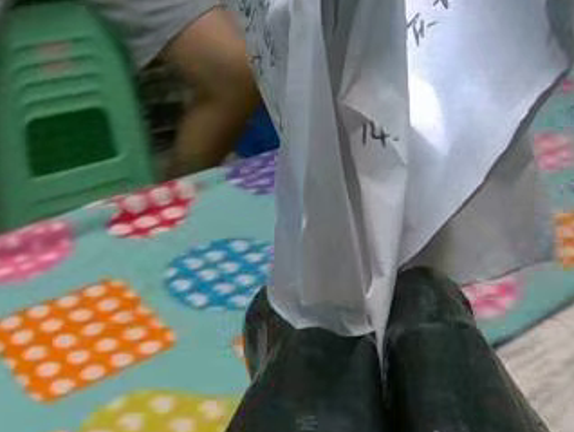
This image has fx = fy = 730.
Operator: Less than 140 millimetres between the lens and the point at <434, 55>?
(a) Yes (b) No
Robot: (a) Yes
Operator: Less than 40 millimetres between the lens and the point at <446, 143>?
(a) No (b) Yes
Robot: (a) No
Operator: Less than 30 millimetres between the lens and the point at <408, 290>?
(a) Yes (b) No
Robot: (b) No
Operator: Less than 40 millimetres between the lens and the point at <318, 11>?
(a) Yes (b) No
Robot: (b) No
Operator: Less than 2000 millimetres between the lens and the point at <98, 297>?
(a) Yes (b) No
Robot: (a) Yes
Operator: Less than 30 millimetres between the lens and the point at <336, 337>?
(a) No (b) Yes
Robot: (a) No
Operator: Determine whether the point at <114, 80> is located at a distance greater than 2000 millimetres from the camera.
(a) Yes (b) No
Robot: (b) No
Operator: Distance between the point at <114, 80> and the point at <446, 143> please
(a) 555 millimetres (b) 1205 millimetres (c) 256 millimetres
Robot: (b) 1205 millimetres
